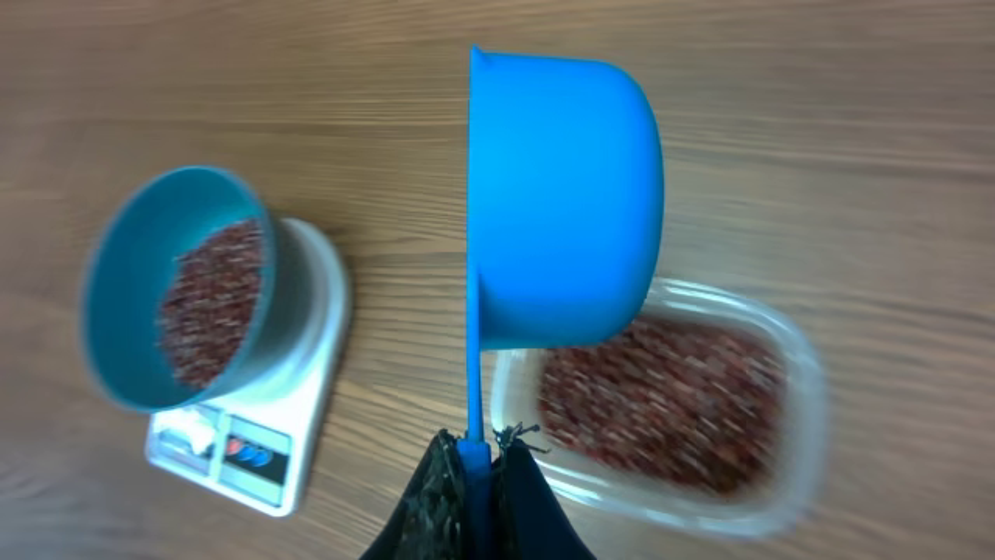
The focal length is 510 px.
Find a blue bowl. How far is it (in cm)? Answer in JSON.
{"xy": [195, 201], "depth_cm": 38.1}
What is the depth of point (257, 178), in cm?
47.3
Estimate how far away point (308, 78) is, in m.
0.480
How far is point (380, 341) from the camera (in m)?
0.393
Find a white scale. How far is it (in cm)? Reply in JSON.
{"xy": [233, 442], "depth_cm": 39.3}
